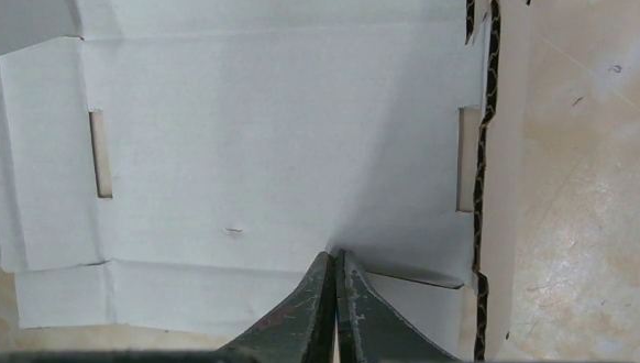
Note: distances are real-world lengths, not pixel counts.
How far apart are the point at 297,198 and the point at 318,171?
1.1cm

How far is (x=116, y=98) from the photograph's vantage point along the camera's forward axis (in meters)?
0.159

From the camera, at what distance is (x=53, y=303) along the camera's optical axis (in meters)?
0.171

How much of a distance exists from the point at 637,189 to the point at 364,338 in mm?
92

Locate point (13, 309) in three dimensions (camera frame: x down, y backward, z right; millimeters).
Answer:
(49, -188, -118)

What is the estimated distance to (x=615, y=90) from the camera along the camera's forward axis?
0.120m

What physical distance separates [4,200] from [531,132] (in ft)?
0.549

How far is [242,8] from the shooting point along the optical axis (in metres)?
0.142

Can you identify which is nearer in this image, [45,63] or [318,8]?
[318,8]

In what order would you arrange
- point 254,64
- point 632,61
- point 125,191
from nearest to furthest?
point 632,61
point 254,64
point 125,191

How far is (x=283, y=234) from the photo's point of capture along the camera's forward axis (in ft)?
0.493

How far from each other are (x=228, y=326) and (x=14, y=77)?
0.346 feet

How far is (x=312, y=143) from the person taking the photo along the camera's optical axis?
0.143 metres

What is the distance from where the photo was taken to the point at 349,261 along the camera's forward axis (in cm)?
13.1

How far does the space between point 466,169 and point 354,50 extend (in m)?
0.046

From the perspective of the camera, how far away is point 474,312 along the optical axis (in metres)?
0.137

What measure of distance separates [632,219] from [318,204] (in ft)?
0.291

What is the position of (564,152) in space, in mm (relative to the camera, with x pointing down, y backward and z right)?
(-8, -126, 67)

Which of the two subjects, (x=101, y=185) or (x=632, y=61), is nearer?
(x=632, y=61)

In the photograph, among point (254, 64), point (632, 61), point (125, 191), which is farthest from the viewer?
point (125, 191)

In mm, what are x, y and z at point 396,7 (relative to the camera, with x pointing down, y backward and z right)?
(-48, -131, 21)

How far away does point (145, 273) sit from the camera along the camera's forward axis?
16.8 cm
